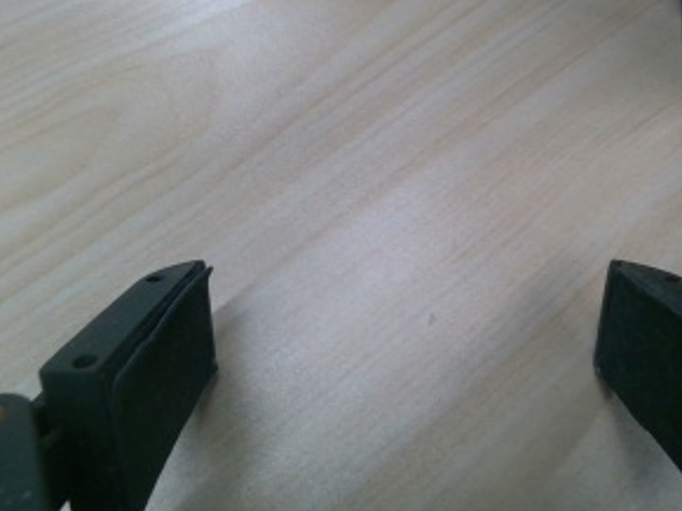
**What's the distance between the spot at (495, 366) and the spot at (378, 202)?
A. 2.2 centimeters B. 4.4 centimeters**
B

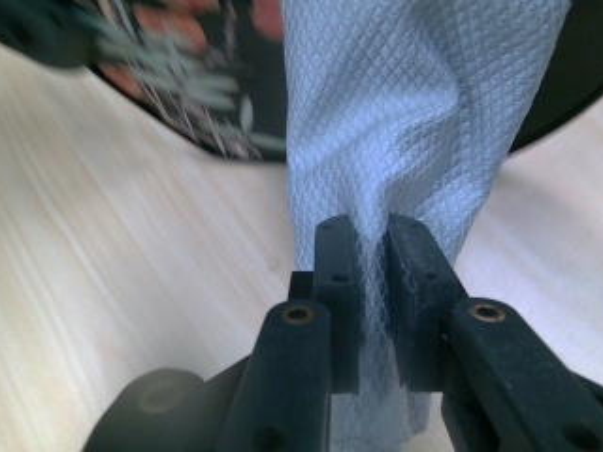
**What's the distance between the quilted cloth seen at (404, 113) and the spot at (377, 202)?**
2.2 centimeters

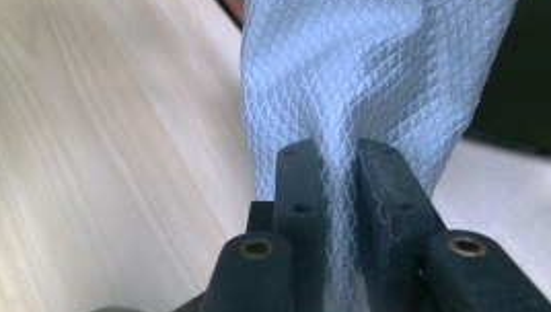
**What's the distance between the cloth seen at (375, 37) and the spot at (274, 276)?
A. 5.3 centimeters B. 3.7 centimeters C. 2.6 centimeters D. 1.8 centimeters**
A

